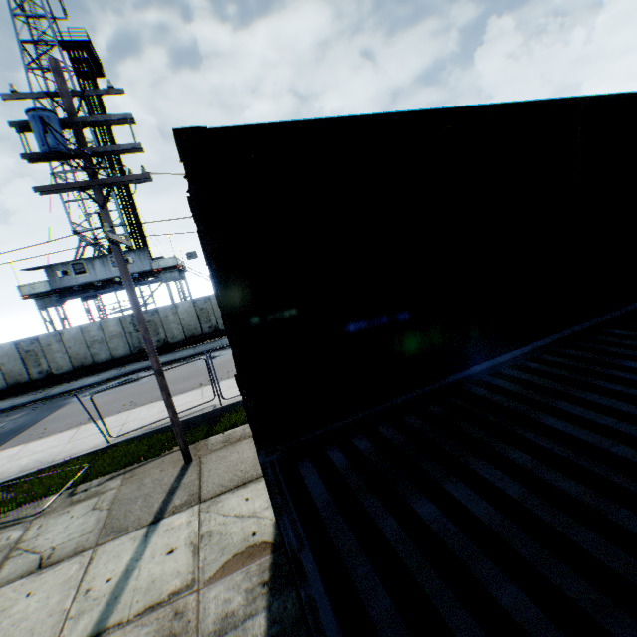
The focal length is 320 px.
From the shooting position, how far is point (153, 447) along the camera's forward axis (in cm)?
1007

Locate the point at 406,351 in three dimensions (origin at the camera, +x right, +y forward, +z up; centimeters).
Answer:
(105, 381, -40)

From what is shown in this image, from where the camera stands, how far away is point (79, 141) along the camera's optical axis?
23.2 ft

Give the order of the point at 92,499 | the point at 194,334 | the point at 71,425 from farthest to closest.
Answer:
1. the point at 194,334
2. the point at 71,425
3. the point at 92,499

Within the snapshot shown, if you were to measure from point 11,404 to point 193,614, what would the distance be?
848 inches

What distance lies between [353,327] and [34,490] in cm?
1112

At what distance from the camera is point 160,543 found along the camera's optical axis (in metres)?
6.18

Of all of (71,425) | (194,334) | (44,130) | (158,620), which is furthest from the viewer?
(194,334)

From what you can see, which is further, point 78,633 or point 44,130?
point 44,130

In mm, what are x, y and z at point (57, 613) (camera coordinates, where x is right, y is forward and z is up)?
(-4287, 5227, -4843)

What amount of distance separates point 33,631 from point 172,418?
4159 mm

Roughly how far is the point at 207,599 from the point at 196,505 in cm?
234

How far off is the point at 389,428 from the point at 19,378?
2698 centimetres

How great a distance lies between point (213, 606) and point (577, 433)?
5.47m

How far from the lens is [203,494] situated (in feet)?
24.1

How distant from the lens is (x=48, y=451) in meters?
11.4

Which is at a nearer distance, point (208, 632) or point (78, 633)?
point (208, 632)

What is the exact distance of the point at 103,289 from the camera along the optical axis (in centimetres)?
2752

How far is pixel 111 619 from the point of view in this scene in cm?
493

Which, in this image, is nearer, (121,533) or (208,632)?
(208,632)

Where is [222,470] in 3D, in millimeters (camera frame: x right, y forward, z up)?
(-2431, 8062, -3842)

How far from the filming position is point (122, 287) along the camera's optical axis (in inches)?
1040

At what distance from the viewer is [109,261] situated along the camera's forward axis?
24.7 meters
